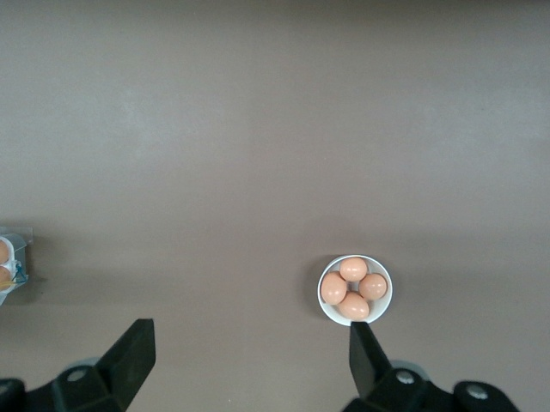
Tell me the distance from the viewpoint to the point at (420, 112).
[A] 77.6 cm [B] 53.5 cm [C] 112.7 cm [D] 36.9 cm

B

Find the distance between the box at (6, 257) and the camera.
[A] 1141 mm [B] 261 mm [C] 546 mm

C

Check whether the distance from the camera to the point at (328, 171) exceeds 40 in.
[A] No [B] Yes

A

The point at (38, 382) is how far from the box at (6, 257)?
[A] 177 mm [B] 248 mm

B

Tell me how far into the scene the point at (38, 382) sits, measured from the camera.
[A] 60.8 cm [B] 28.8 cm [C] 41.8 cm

A

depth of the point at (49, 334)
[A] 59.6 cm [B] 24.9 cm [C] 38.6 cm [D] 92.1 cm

A

